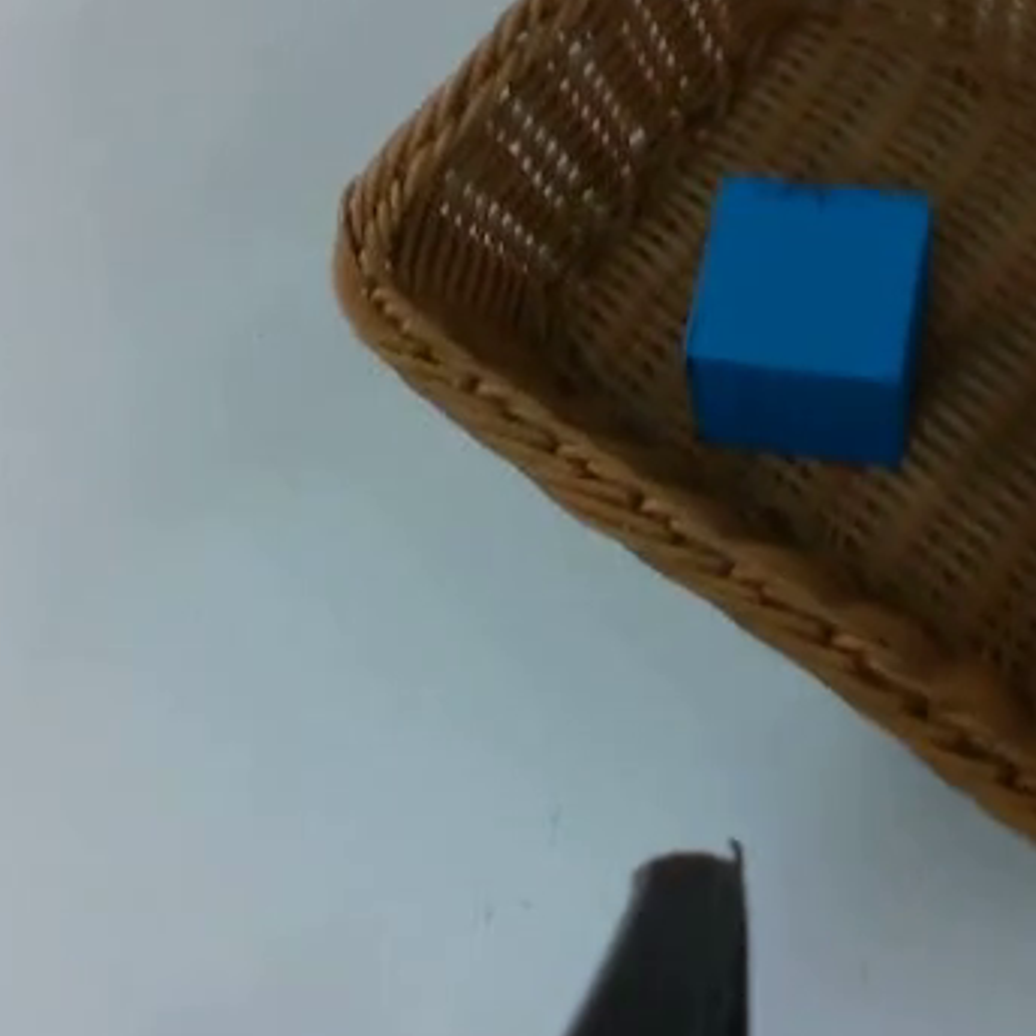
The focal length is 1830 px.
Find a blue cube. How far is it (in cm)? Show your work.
Pixel: (811, 293)
Edges: (787, 454), (821, 188)
Size in the image = √((821 − 787)² + (454 − 188)²) = 268 px
Actual size ≈ 6.6 cm
Distance from the camera = focal length × actual size ÷ size in the image = 1830 × 6.6 ÷ 268 = 45.1 cm
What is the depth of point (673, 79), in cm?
48.4
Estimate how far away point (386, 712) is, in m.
0.46
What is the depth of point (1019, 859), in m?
0.42
